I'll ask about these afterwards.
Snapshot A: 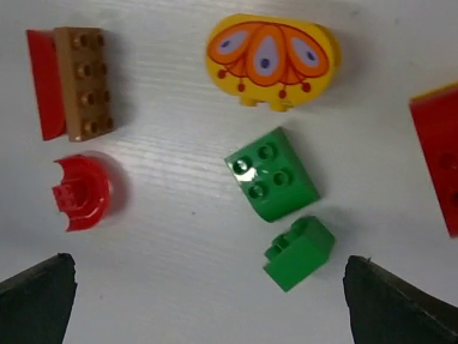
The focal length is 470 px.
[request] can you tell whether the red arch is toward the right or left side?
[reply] Left.
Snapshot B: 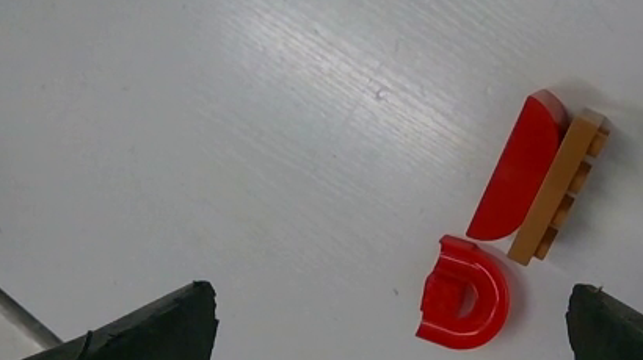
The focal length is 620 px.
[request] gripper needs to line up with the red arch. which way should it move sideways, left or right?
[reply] Right.
